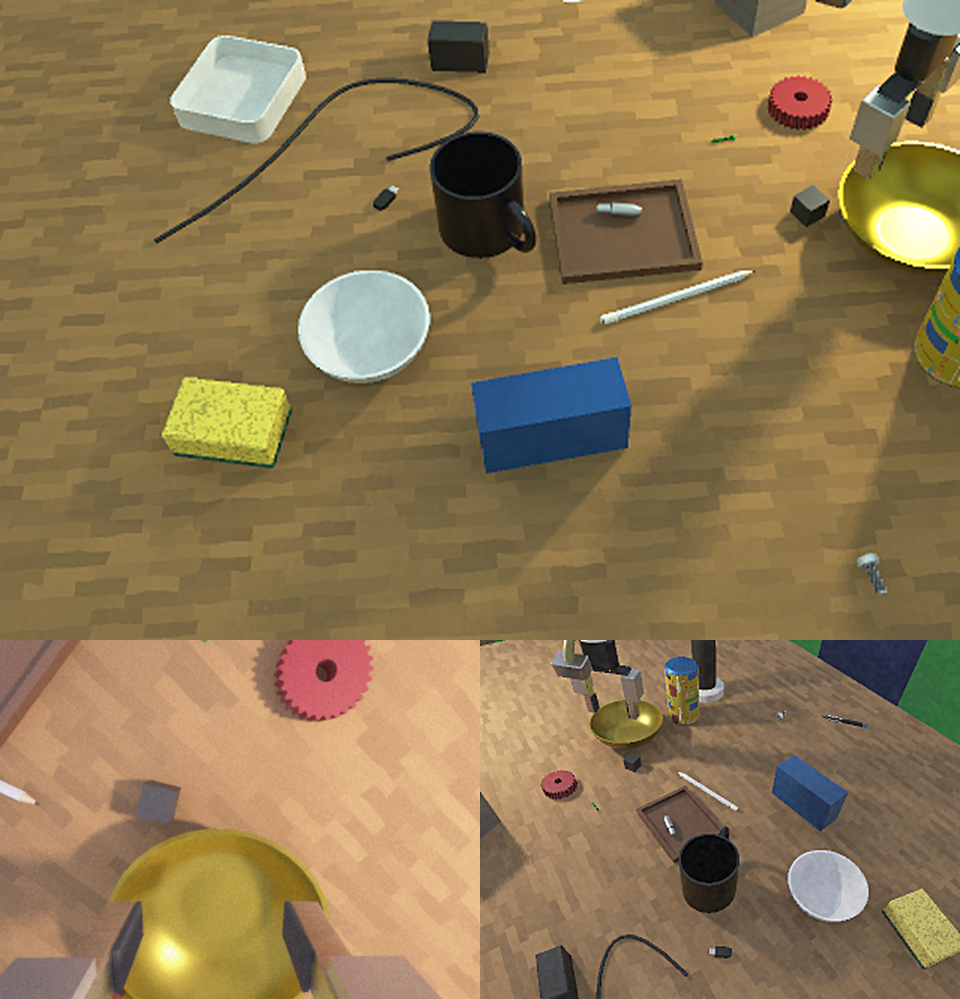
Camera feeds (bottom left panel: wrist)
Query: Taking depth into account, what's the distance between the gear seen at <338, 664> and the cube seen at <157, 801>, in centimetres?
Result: 14.1 cm
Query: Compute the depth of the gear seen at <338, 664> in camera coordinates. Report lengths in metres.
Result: 0.172 m
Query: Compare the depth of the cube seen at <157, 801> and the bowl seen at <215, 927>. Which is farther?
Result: the bowl
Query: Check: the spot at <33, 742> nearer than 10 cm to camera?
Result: nope
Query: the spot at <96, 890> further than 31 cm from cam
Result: nope
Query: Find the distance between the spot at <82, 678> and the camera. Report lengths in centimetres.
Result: 17.5 cm
